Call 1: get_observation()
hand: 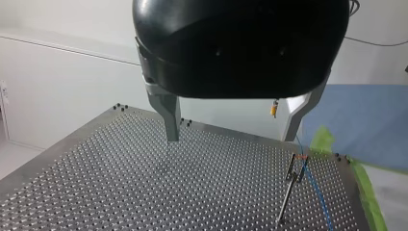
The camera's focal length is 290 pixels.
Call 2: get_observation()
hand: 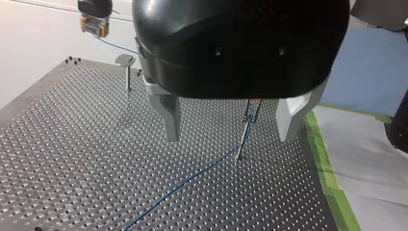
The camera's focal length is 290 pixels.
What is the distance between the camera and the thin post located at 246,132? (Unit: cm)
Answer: 67
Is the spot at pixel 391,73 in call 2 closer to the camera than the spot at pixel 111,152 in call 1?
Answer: Nope
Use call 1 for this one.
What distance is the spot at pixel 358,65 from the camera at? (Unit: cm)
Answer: 142
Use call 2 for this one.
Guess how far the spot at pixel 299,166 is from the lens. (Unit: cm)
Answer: 72
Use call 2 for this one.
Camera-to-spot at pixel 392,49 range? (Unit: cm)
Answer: 127
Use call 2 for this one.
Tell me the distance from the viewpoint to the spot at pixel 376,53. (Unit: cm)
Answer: 126
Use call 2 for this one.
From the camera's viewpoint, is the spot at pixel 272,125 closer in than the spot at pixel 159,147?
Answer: Nope
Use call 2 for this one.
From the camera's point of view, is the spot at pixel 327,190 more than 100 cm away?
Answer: Nope
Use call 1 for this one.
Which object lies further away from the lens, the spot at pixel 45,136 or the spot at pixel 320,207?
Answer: spot at pixel 45,136
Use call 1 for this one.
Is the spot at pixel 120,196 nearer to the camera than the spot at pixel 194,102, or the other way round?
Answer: spot at pixel 120,196
